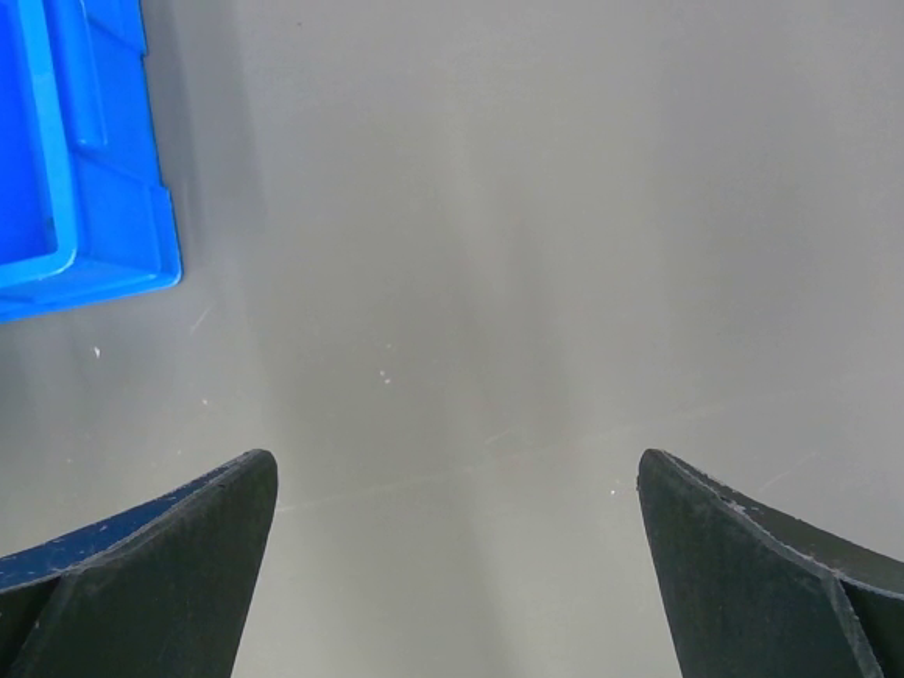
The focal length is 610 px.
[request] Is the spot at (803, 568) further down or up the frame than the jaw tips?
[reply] Down.
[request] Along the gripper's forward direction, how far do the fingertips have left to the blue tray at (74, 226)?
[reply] 14.7 cm.
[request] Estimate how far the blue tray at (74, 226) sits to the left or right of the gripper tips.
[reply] 17.4 cm left.
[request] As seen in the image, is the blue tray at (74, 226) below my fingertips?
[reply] No.
